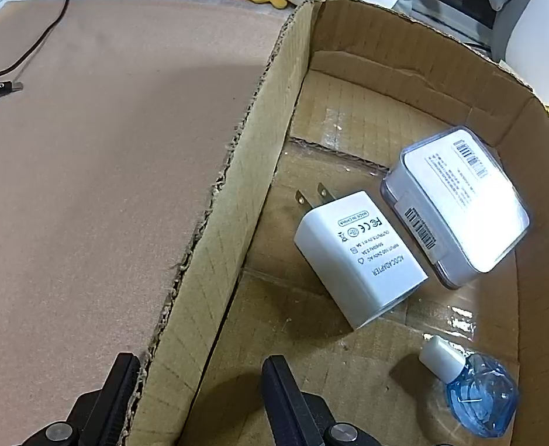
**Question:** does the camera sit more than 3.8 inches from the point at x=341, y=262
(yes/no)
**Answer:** Yes

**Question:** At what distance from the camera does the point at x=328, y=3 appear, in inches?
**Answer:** The depth is 7.7 inches.

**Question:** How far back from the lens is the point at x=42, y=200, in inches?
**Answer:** Close to 6.1 inches.

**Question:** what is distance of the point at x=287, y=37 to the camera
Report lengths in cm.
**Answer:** The depth is 15.2 centimetres.

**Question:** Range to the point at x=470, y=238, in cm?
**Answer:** 14.9 centimetres, roughly.

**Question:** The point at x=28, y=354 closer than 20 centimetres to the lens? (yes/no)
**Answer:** Yes

